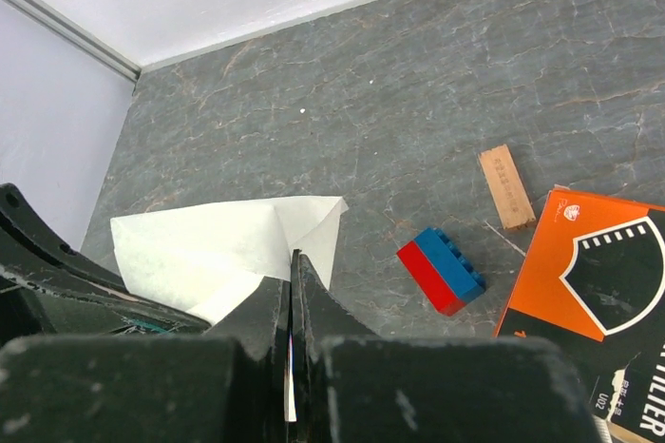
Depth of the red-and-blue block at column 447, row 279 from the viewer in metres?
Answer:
roughly 0.332 m
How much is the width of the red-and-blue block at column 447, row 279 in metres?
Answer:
roughly 0.042 m
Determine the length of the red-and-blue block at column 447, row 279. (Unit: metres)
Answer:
roughly 0.067 m
